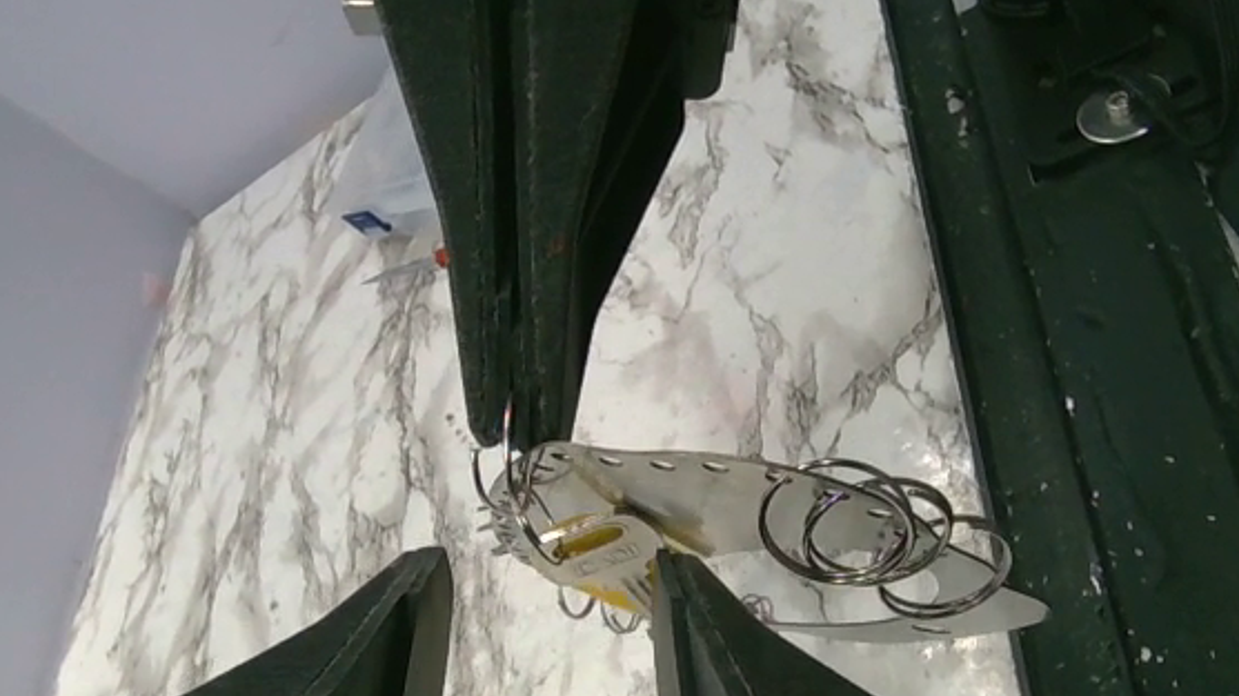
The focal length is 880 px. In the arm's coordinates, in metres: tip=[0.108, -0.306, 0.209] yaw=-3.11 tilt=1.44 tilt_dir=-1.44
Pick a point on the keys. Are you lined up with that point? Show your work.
Keys: pixel (595, 545)
Going straight down, the gripper lands at: (569, 584)
Offset right in the image ≈ 0.005 m
Offset up in the image ≈ 0.006 m
Image right, in the arm's axes = (cos(yaw), sin(yaw)) = (cos(-3.11), sin(-3.11)) = (-1.000, -0.032)
Image up, in the arm's axes = (-sin(yaw), cos(yaw)) = (0.032, -1.000)
Move = offset right × image right + offset up × image up = 0.005 × (-1.000, -0.032) + 0.006 × (0.032, -1.000) = (-0.005, -0.006) m
New position = tip + move = (0.108, -0.306) + (-0.005, -0.006) = (0.103, -0.312) m
Length of the move = √((-0.005)² + (-0.006)²) = 0.008 m
Lined up (within 0.02 m)? 0.008 < 0.02, so yes
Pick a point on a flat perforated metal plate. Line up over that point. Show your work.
Flat perforated metal plate: pixel (699, 483)
Going straight down, the gripper lands at: (569, 584)
Offset right in the image ≈ 0.025 m
Offset up in the image ≈ 0.013 m
Image right, in the arm's axes = (cos(yaw), sin(yaw)) = (cos(-3.11), sin(-3.11)) = (-1.000, -0.032)
Image up, in the arm's axes = (-sin(yaw), cos(yaw)) = (0.032, -1.000)
Move = offset right × image right + offset up × image up = 0.025 × (-1.000, -0.032) + 0.013 × (0.032, -1.000) = (-0.025, -0.014) m
New position = tip + move = (0.108, -0.306) + (-0.025, -0.014) = (0.083, -0.320) m
Length of the move = √((-0.025)² + (-0.014)²) = 0.029 m
Already lined up (within 0.02 m)? 0.029 ≥ 0.02, so no
